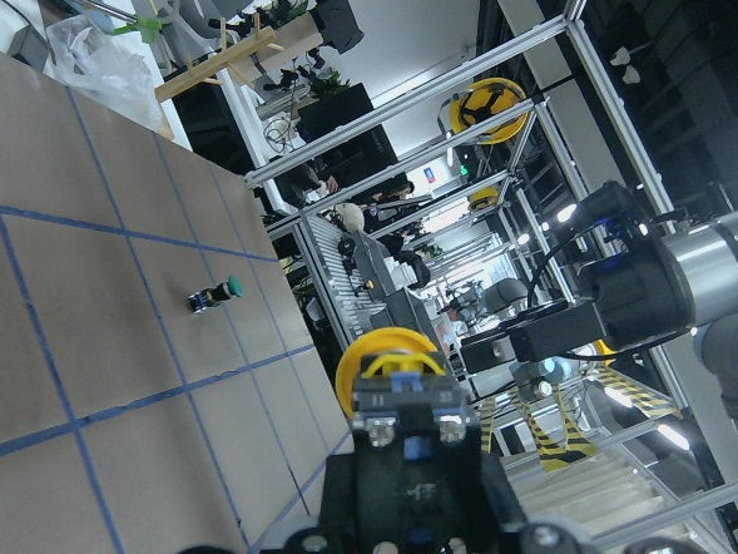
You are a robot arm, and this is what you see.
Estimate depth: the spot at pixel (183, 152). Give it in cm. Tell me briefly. Approximately 120.2 centimeters.
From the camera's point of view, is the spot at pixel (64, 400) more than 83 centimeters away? no
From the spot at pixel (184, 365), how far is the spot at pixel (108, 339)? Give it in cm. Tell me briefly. Straight line: 16.1 centimeters.
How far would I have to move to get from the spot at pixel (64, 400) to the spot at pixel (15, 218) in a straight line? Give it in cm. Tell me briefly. I get 20.5 centimeters.
